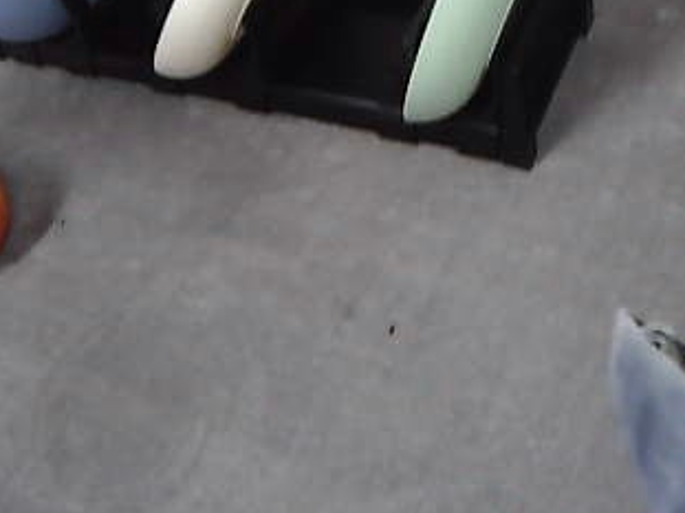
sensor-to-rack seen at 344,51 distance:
60.7 centimetres
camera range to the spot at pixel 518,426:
45.7 centimetres
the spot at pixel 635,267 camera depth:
48.8 centimetres
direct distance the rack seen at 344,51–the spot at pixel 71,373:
25.1 centimetres
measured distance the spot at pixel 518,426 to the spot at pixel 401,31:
26.3 centimetres
